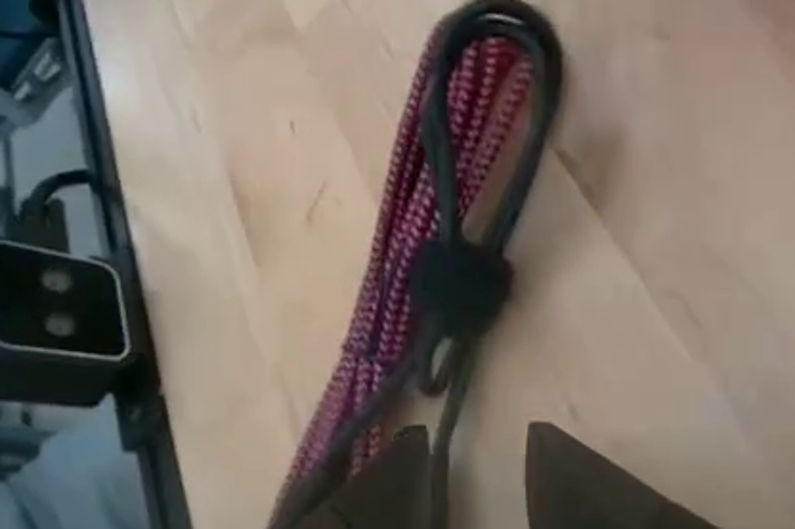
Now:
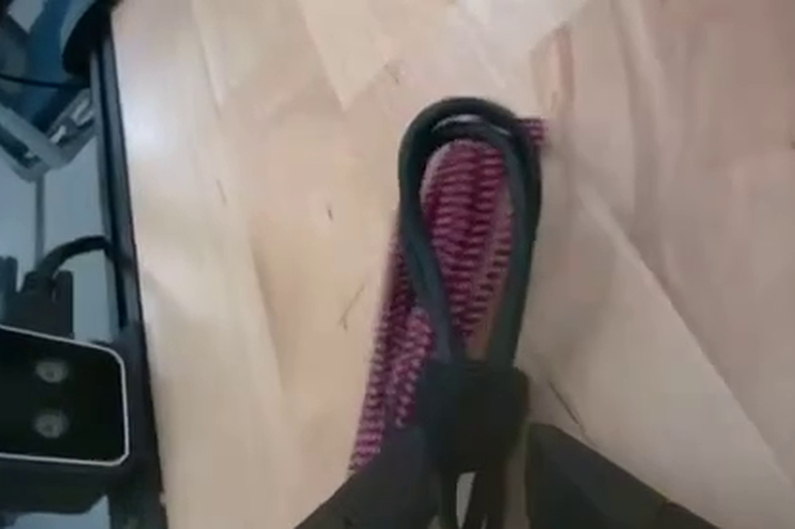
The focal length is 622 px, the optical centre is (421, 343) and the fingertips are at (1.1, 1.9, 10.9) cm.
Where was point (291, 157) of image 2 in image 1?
[256, 81]
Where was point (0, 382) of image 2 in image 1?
[12, 291]
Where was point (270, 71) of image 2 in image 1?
[232, 1]
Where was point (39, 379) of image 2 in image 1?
[45, 288]
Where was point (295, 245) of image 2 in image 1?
[264, 159]
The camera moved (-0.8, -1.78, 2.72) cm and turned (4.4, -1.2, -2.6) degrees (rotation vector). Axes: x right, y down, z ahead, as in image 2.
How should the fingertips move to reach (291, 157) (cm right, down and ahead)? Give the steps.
In image 1: (256, 81)
Lens distortion: small
Corrected for the turn = (256, 81) rotated by (-4.4, 1.2, 2.6) degrees = (285, 130)
Parallax in y = 130 - 157 = -27 px
Pixels from centre = 130 - 343 = -213 px
Depth = (focal length * move down - pixels from centre * move ahead) / parallax = (622 * (-1.78) - (-213) * 2.72) / (-27) = (-1107.16 - (-579.36)) / (-27) = -527.8 / (-27) = 19.5 cm
Right of the camera = (x - centre x) * depth / focal length = (291 - 421) * 19.5 / 622 = -4.1 cm
Down from the camera = (y - centre y) * depth / focal length = (157 - 343) * 19.5 / 622 = -5.8 cm
From the fingertips = (right, down, depth) - fingertips = (-4.1, -5.8, 19.5) - (1.1, 1.9, 10.9) = (-5.2, -7.7, 8.6) cm
Would closing now pinch that exact spot? no
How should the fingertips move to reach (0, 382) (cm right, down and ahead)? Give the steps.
In image 1: (12, 291)
Lens distortion: small
Corrected for the turn = (12, 291) rotated by (-4.4, 1.2, 2.6) degrees = (34, 321)
Parallax in y = 321 - 382 = -61 px
Pixels from centre = 321 - 343 = -22 px
Depth = (focal length * move down - pixels from centre * move ahead) / parallax = (622 * (-1.78) - (-22) * 2.72) / (-61) = (-1107.16 - (-59.84)) / (-61) = -1047.32 / (-61) = 17.2 cm
Right of the camera: about -11.8 cm
Down from the camera: about 1.1 cm
From the fingertips = (right, down, depth) - fingertips = (-11.8, 1.1, 17.2) - (1.1, 1.9, 10.9) = (-12.9, -0.8, 6.3) cm
Would closing now pinch that exact spot? no
